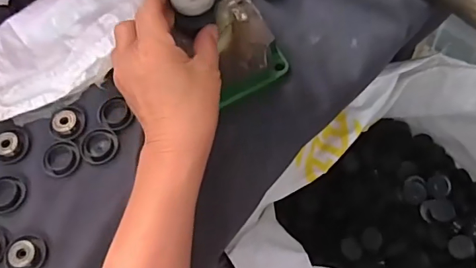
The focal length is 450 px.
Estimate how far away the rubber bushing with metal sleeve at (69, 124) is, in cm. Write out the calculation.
Endpoints: (50, 123), (85, 123)
Physical size ≈ 3.2 cm
Size in pixels = 85 − 50 = 35 px
Distance = focal length × physical size ÷ size in pixels = 450 × 3.2 ÷ 35 = 41.1 cm
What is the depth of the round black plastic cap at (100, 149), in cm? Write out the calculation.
Endpoints: (80, 146), (119, 146)
Physical size ≈ 3.5 cm
Size in pixels = 119 − 80 = 39 px
Distance = focal length × physical size ÷ size in pixels = 450 × 3.5 ÷ 39 = 40.4 cm
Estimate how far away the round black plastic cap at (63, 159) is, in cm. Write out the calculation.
Endpoints: (43, 160), (79, 160)
Physical size ≈ 3.3 cm
Size in pixels = 79 − 43 = 36 px
Distance = focal length × physical size ÷ size in pixels = 450 × 3.3 ÷ 36 = 41.2 cm
